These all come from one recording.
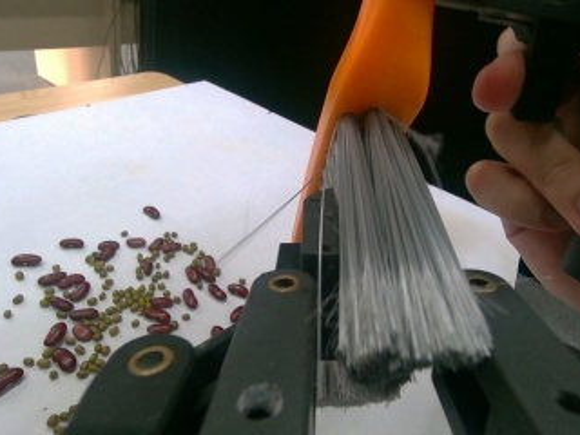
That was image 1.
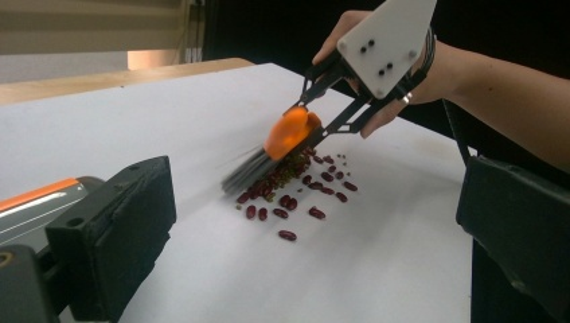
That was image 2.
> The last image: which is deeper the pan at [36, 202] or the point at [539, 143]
Between the point at [539, 143] and the pan at [36, 202], the one that lies farther from the camera is the point at [539, 143].
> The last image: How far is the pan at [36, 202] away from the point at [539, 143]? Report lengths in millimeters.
In the real scene, the pan at [36, 202] and the point at [539, 143] are separated by 496 millimetres, point to point.
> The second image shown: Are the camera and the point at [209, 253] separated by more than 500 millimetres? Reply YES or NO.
NO.
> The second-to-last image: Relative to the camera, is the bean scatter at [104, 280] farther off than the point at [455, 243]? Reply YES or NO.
NO.
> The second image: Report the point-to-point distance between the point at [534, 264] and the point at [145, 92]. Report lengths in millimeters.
The actual distance between the point at [534, 264] and the point at [145, 92] is close to 473 millimetres.
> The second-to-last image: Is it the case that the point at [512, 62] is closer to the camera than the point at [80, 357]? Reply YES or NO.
YES.
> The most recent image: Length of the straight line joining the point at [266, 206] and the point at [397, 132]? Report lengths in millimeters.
A string stretched from the point at [266, 206] to the point at [397, 132] would measure 359 millimetres.
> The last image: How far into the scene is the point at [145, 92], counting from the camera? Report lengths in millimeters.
The point at [145, 92] is at a depth of 436 millimetres.
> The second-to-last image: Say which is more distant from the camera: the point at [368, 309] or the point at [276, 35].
Of the point at [368, 309] and the point at [276, 35], the camera is farther from the point at [276, 35].
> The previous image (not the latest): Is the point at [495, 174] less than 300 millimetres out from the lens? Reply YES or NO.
YES.
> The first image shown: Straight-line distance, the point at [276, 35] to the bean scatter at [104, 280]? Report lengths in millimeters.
The point at [276, 35] and the bean scatter at [104, 280] sit about 891 millimetres from each other.
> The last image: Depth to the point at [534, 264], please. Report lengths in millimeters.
Measured from the camera, the point at [534, 264] is 66 millimetres away.
